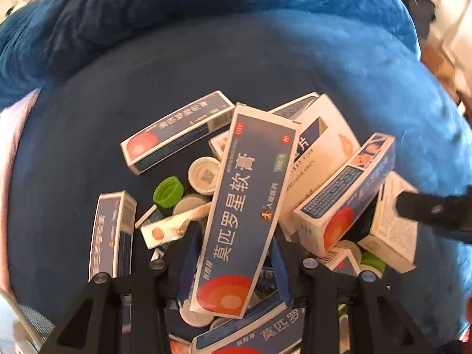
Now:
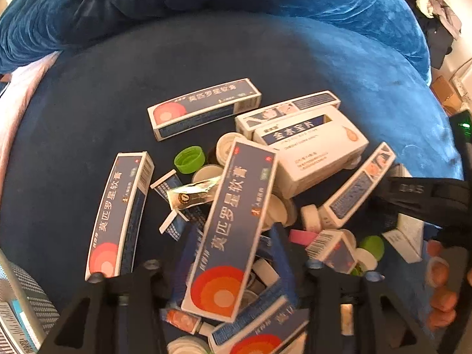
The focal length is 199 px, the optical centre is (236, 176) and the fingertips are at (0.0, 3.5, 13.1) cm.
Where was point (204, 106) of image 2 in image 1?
[176, 131]
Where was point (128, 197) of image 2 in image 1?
[113, 242]
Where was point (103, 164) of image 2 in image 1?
[87, 208]
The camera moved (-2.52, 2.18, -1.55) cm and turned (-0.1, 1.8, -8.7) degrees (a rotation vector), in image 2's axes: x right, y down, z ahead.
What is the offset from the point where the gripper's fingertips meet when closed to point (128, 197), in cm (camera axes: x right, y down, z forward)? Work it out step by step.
In image 1: (113, 242)
Lens distortion: too large to triangulate
Depth by eye ≈ 15.3 cm
Right of the camera ≈ -9.3 cm
Down from the camera ≈ 1.8 cm
From the fingertips = (right, down, depth) - fingertips = (-9.3, 1.8, 15.3) - (0.0, 3.5, 13.1) = (-9.3, -1.7, 2.2) cm
Between the fingers? no
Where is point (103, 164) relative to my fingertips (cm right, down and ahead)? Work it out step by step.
In image 1: (87, 208)
Lens distortion: too large to triangulate
Depth by eye ≈ 19.6 cm
Right of the camera ≈ -15.7 cm
Down from the camera ≈ -1.5 cm
From the fingertips = (right, down, depth) - fingertips = (-15.7, -1.5, 19.6) - (0.0, 3.5, 13.1) = (-15.7, -5.0, 6.5) cm
Between the fingers? no
